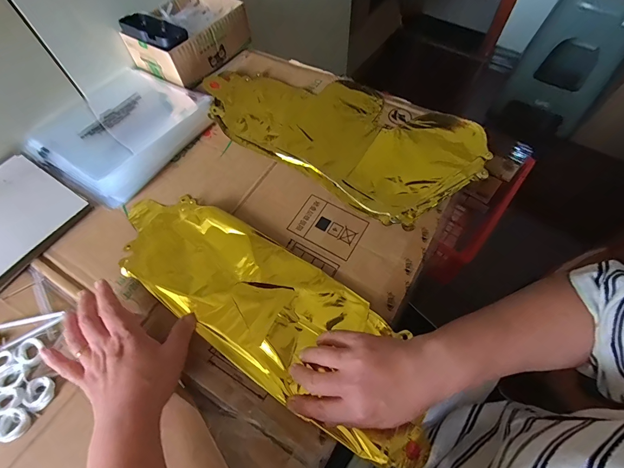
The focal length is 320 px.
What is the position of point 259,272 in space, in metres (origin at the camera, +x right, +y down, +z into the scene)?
(-0.063, 0.046, 0.386)

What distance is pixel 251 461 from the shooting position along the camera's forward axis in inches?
12.21

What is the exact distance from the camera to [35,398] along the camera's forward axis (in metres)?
0.333

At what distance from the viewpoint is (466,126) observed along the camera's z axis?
0.511m

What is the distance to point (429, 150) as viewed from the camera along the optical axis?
19.15 inches

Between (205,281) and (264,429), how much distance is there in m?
0.174

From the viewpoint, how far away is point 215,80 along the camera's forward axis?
554 millimetres

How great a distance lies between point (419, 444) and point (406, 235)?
0.232m

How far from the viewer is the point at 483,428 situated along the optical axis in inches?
14.06

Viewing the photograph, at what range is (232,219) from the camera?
0.418m

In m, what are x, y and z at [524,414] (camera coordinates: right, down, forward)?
(0.213, 0.181, 0.322)

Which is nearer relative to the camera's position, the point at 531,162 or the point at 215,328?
the point at 215,328

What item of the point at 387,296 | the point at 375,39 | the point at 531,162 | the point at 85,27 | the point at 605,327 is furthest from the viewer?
the point at 375,39

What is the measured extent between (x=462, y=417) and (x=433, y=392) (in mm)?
157

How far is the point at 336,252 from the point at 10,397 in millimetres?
382

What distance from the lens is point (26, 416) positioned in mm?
325

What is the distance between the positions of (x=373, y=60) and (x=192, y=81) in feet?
5.172

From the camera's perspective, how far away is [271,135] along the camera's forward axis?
506mm

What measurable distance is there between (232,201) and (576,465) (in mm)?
419

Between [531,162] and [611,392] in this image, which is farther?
[531,162]

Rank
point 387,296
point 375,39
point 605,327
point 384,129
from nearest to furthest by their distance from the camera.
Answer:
point 605,327
point 387,296
point 384,129
point 375,39

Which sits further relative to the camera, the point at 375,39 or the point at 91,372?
the point at 375,39

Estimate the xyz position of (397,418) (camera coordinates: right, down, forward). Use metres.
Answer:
(0.075, 0.162, 0.281)
